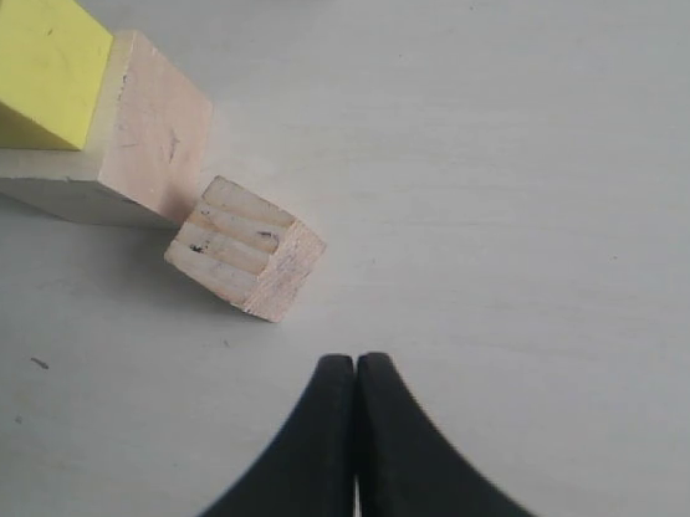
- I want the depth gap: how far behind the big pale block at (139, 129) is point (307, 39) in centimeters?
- approx. 6.1 cm
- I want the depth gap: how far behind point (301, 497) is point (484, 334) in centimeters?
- approx. 22.3 cm
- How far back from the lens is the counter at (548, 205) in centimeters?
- approx. 30.1 cm
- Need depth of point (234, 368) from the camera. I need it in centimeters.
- approx. 32.7 cm
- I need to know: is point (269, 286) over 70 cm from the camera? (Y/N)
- N
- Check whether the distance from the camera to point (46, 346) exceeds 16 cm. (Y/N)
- Y
